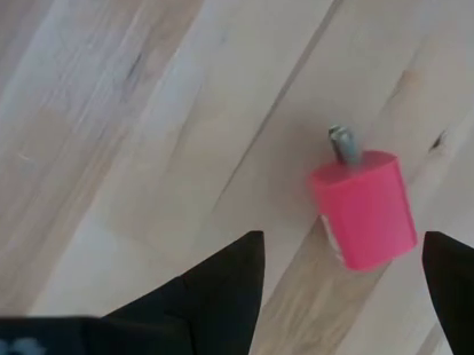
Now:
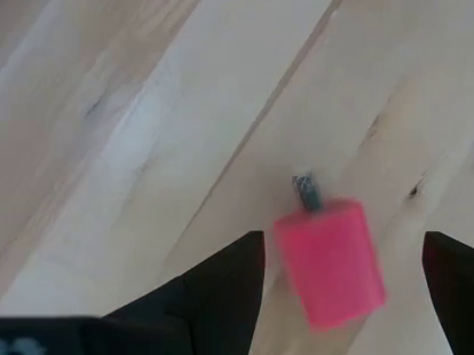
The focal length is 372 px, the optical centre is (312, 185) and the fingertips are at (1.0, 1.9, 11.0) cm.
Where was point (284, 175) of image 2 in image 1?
[319, 128]
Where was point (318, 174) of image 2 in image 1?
[350, 127]
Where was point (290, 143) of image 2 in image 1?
[321, 99]
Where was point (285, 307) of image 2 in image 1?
[321, 253]
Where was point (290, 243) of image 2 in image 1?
[325, 193]
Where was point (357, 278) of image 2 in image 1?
[394, 223]
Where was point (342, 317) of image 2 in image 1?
[376, 260]
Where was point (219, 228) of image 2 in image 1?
[260, 182]
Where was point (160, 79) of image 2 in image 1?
[195, 39]
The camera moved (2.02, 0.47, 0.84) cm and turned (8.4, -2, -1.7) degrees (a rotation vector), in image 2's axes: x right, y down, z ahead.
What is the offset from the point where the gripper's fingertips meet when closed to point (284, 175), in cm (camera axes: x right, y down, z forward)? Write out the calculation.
In image 1: (319, 128)
Lens distortion: small
Corrected for the turn = (319, 128) rotated by (-8.4, 2, 1.7) degrees = (333, 183)
Shift in x = 333 - 284 = 49 px
Pixels from centre = 333 - 312 = 21 px
Depth = (focal length * move right - pixels from centre * move ahead) / shift = (372 * 2.02 - 21 * 0.84) / 49 = (751.44 - 17.64) / 49 = 733.8 / 49 = 15.0 cm
Right of the camera = (x - centre x) * depth / focal length = (284 - 312) * 15.0 / 372 = -1.1 cm
Down from the camera = (y - centre y) * depth / focal length = (175 - 185) * 15.0 / 372 = -0.4 cm
Offset = (right, down, depth) - fingertips = (-1.1, -0.4, 15.0) - (1.0, 1.9, 11.0) = (-2.1, -2.3, 4.0) cm
Between the fingers? no
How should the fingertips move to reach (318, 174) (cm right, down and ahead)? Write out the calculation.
In image 1: (350, 127)
Lens distortion: small
Corrected for the turn = (350, 127) rotated by (-8.4, 2, 1.7) degrees = (364, 183)
Shift in x = 364 - 318 = 46 px
Pixels from centre = 364 - 312 = 52 px
Depth = (focal length * move right - pixels from centre * move ahead) / shift = (372 * 2.02 - 52 * 0.84) / 46 = (751.44 - 43.68) / 46 = 707.76 / 46 = 15.4 cm
Right of the camera = (x - centre x) * depth / focal length = (318 - 312) * 15.4 / 372 = 0.2 cm
Down from the camera = (y - centre y) * depth / focal length = (174 - 185) * 15.4 / 372 = -0.5 cm
Offset = (right, down, depth) - fingertips = (0.2, -0.5, 15.4) - (1.0, 1.9, 11.0) = (-0.8, -2.4, 4.4) cm
Between the fingers? no
